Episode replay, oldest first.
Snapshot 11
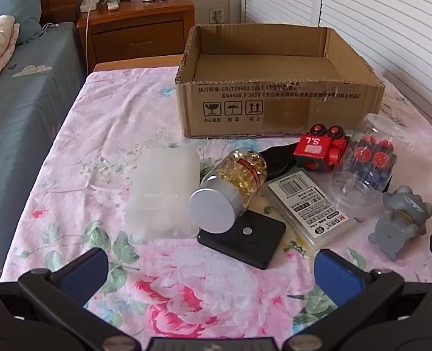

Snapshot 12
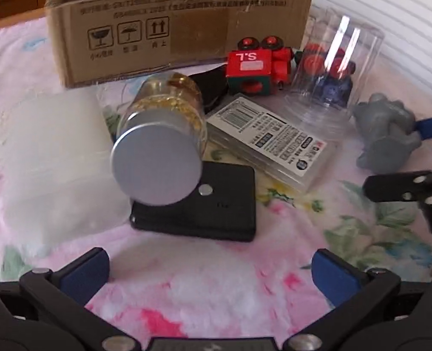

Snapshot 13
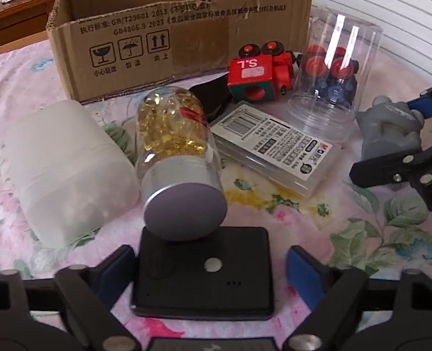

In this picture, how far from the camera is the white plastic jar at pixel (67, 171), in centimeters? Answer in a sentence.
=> It's 14.7 cm away.
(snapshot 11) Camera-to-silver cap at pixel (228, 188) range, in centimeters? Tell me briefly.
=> Roughly 24.1 cm.
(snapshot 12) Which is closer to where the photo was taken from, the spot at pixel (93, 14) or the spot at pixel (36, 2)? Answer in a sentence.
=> The spot at pixel (93, 14) is closest.
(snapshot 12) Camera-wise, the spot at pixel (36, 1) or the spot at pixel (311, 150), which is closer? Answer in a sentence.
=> The spot at pixel (311, 150) is nearer the lens.
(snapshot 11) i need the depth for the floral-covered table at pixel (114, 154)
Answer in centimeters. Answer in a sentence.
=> The floral-covered table at pixel (114, 154) sits about 36.7 cm away.
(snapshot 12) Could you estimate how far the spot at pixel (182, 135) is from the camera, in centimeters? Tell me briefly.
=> Somewhere near 12.4 cm.
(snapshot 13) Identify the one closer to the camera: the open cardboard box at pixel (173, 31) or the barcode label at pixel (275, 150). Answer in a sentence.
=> The barcode label is nearer.
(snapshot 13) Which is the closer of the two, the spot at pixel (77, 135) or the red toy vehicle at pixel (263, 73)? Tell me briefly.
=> The spot at pixel (77, 135), by the look of it.
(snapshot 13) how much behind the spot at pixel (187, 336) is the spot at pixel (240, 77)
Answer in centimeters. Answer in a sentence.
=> Depth difference is 10.9 cm.
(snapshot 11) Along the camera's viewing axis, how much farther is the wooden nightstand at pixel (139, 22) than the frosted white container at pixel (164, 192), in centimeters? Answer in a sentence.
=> The gap is 83.8 cm.
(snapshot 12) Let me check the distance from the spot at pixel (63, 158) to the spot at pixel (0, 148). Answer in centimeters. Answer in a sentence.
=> That's roughly 9.6 cm.
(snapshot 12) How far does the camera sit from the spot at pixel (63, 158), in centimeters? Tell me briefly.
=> 14.1 cm from the camera.
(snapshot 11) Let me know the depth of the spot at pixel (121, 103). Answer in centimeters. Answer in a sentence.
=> The camera is 45.6 cm from the spot at pixel (121, 103).
